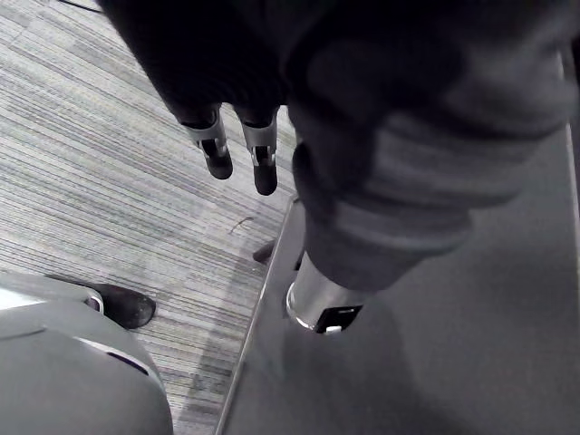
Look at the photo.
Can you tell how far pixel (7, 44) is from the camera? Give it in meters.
That's 0.477 m.
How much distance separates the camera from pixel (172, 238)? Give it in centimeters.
It's about 55.3 cm away.
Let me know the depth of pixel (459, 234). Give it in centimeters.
The depth is 7.4 cm.
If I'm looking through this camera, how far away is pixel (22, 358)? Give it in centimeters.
Its depth is about 11.0 cm.
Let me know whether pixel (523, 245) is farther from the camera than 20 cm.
No
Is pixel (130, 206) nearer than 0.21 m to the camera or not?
No
